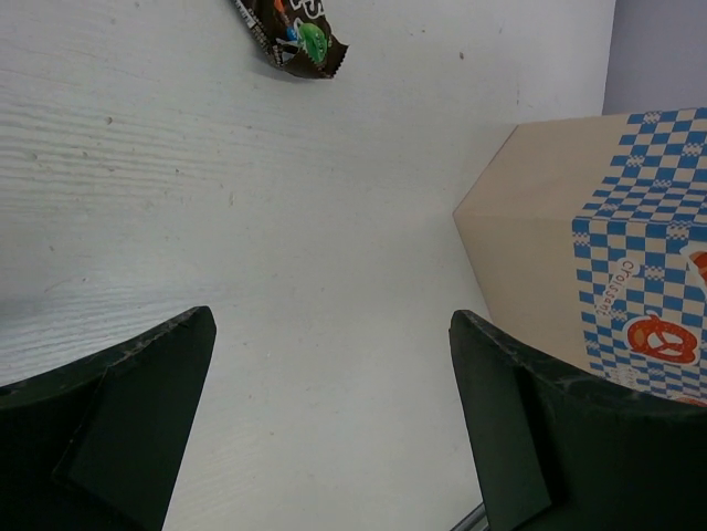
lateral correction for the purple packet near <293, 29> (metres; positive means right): -0.024
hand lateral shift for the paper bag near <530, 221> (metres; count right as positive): 0.152
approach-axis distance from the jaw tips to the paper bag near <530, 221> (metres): 0.168
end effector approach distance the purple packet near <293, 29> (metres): 0.163
